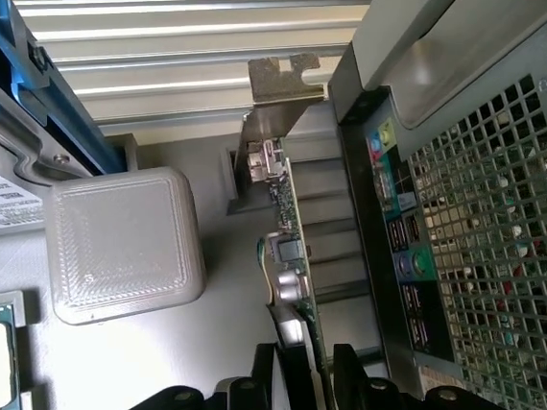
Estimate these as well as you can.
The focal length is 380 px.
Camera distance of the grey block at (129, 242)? The estimated depth of the grey block at (129, 242) from the camera is 7.4 cm.
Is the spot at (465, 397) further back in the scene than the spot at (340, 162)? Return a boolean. False
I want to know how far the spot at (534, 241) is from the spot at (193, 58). The distance separating the spot at (534, 241) and the spot at (193, 58) is roughly 21.4 cm.
